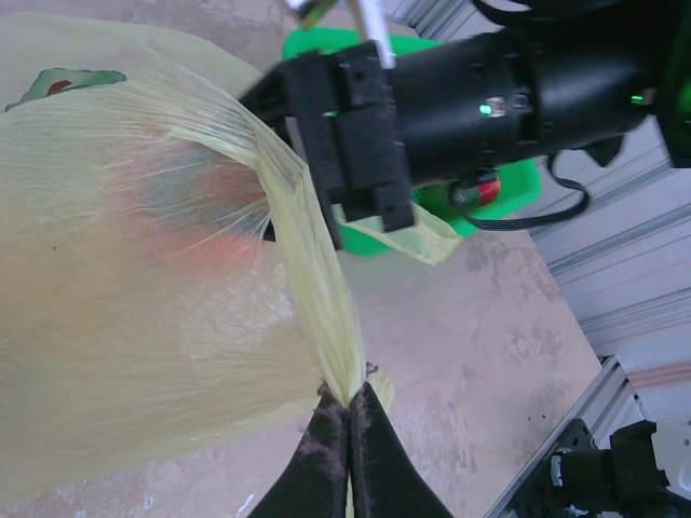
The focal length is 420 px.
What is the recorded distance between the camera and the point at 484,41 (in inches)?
6.37

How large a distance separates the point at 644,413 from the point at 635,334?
0.437 feet

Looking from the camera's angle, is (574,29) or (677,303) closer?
(574,29)

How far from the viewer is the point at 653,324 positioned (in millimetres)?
678

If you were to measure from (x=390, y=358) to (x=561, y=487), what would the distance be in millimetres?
261

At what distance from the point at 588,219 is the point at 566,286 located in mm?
127

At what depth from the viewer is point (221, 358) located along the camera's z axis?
30.7 centimetres

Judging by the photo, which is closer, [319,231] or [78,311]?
[319,231]

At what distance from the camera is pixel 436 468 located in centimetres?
41.3

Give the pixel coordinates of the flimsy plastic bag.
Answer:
(131, 271)

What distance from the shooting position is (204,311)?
0.305m

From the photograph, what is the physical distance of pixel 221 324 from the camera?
312 millimetres

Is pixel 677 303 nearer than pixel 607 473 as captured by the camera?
No

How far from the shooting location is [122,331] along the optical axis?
276mm

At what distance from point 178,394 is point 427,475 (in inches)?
10.06

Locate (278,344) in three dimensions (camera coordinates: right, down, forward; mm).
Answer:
(-50, 70, 333)

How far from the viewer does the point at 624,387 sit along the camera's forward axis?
0.698 meters

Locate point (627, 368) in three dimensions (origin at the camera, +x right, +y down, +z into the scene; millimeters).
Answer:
(493, 193, 716)
